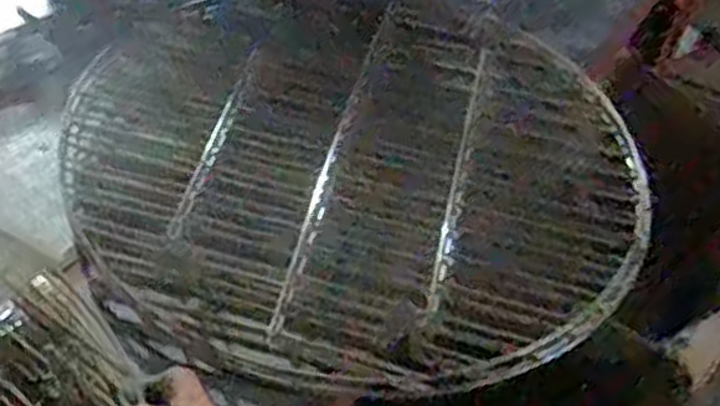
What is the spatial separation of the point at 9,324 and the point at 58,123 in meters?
0.322

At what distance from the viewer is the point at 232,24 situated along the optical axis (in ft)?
3.149

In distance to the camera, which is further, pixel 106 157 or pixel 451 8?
pixel 451 8

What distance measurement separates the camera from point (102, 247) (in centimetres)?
74.3

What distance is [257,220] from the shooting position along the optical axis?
0.781 metres

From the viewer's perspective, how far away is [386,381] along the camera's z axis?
69.1 cm

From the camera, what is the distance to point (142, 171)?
2.655 ft

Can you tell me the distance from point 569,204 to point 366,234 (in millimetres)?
188

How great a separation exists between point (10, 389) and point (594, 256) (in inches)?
19.36

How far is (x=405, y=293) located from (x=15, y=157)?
390mm

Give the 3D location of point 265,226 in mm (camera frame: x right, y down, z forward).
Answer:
(-82, 20, 777)

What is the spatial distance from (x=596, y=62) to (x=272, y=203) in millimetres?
629

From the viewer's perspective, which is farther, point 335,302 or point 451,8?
point 451,8

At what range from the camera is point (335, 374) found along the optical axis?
69.5 centimetres

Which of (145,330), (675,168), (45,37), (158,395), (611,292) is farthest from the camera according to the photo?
(675,168)

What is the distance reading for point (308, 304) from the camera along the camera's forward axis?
0.731 metres

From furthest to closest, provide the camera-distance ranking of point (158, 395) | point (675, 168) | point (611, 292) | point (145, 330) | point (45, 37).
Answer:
1. point (675, 168)
2. point (45, 37)
3. point (611, 292)
4. point (145, 330)
5. point (158, 395)

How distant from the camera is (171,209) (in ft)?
2.552

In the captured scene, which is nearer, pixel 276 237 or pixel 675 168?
pixel 276 237

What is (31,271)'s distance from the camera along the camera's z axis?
0.618 m

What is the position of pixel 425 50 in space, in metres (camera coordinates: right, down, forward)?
(0.070, -0.165, 0.979)

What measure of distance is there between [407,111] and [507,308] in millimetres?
232

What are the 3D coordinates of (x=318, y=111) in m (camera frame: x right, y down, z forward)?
(-0.040, -0.089, 0.871)
